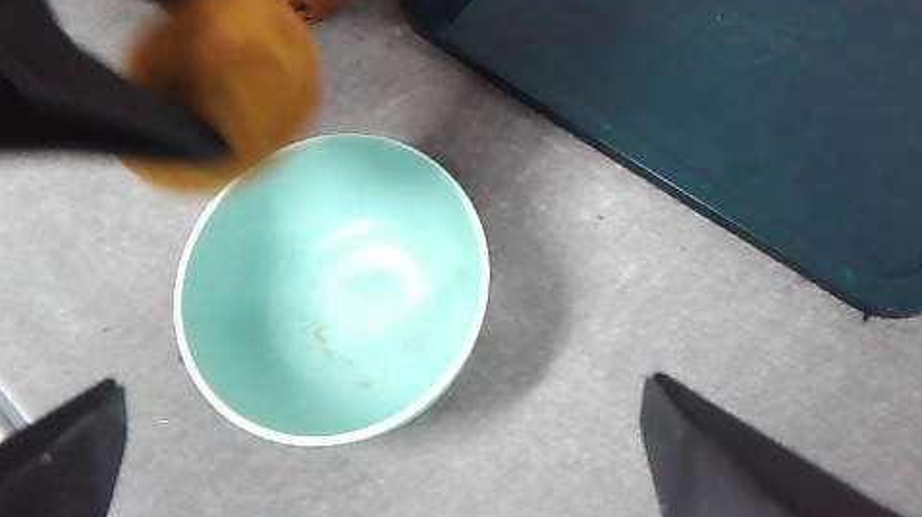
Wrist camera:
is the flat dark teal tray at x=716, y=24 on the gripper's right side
yes

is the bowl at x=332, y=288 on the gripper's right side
no

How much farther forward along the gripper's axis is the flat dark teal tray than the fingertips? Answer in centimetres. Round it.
28 centimeters

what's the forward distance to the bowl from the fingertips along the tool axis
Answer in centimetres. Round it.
23 centimeters

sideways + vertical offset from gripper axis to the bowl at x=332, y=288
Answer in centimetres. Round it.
left: 2 centimeters, down: 10 centimeters

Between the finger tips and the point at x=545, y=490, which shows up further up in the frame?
the finger tips

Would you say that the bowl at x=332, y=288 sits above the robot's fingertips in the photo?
yes

